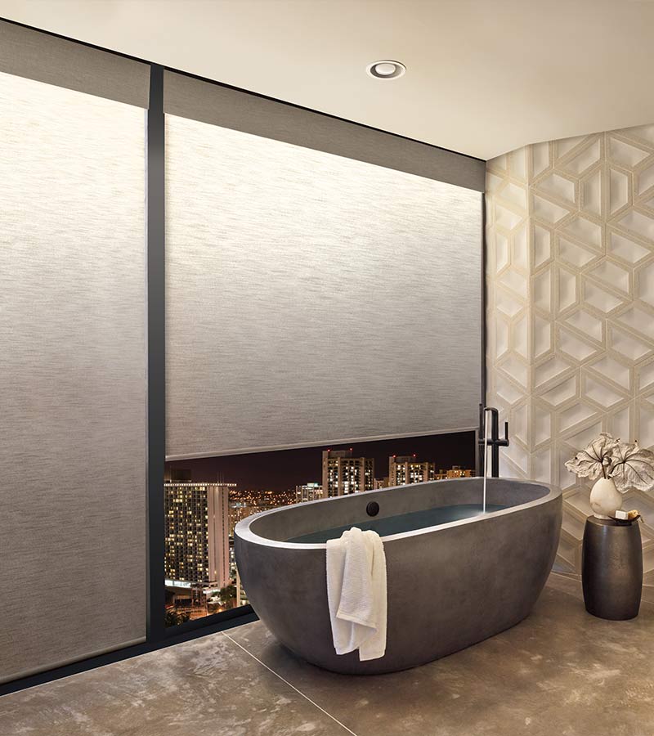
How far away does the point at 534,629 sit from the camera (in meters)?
3.02

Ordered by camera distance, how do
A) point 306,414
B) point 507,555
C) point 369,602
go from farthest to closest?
point 306,414, point 507,555, point 369,602

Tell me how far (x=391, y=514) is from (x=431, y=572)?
92cm

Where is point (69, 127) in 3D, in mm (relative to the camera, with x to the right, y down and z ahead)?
(-1084, -1008, 2656)

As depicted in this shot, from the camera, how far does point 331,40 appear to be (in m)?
2.56

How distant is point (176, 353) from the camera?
2.94 m

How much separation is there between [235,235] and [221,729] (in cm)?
213

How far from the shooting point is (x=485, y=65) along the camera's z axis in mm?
2787

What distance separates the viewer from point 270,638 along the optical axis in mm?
2971

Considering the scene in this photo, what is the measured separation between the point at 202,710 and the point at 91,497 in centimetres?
96

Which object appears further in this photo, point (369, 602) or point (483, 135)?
point (483, 135)

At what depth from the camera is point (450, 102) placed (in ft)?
10.6

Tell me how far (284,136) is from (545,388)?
7.05 ft

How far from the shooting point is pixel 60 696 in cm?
247

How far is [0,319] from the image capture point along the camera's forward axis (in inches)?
97.3

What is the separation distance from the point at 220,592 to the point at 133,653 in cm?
56

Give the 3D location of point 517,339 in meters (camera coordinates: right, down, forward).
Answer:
(1.22, -0.18, 4.05)

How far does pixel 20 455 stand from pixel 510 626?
91.9 inches

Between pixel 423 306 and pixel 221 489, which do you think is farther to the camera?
pixel 423 306

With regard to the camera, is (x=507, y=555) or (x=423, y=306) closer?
(x=507, y=555)

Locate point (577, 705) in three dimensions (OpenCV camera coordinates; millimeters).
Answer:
(930, 1251, 2346)

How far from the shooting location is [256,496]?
343cm

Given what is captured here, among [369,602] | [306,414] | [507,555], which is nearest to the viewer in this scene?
[369,602]
